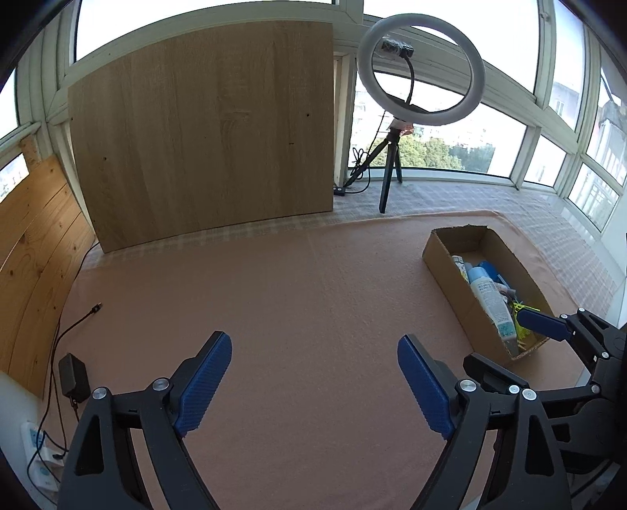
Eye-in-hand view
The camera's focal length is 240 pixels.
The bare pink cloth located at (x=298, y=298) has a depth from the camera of 14 in.
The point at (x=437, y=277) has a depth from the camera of 15 in.
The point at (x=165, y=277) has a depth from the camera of 15 in.
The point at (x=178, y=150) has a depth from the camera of 14 in.
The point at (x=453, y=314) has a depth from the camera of 13 in.
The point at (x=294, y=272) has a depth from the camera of 15 in.
